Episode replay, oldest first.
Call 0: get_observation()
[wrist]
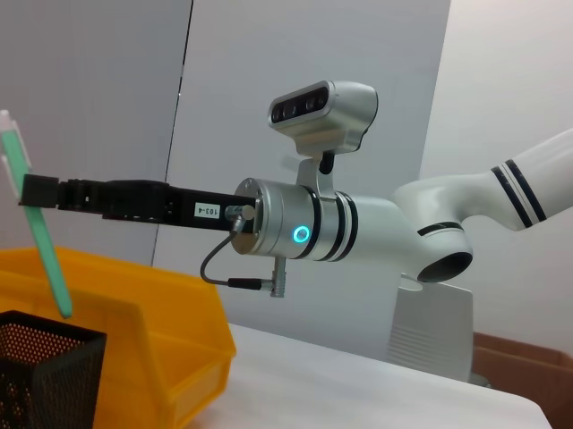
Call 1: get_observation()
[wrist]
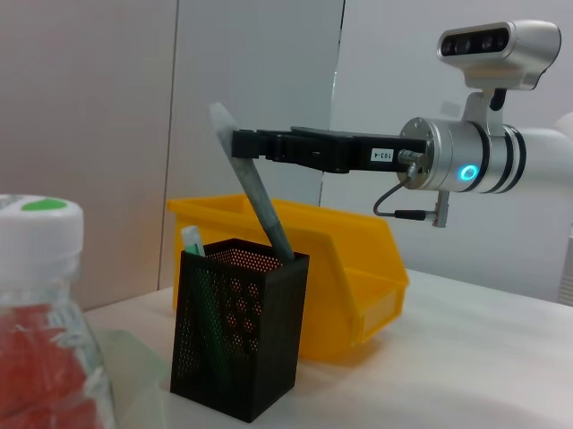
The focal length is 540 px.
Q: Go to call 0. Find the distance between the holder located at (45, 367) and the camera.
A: roughly 29.1 centimeters
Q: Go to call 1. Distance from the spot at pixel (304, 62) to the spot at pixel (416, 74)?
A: roughly 18.9 centimeters
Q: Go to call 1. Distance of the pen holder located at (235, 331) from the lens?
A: roughly 38.2 centimeters
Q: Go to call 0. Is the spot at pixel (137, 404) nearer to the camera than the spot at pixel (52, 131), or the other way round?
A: the spot at pixel (137, 404)
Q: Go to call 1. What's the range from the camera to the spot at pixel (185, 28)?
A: roughly 60.7 centimeters
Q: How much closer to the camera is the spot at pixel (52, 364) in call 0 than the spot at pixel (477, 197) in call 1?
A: 58.6 centimeters
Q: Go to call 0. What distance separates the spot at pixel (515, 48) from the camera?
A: roughly 236.1 centimeters
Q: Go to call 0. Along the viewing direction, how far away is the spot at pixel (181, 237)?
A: roughly 90.3 centimeters
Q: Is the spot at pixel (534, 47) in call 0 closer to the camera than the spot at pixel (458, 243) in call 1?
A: no
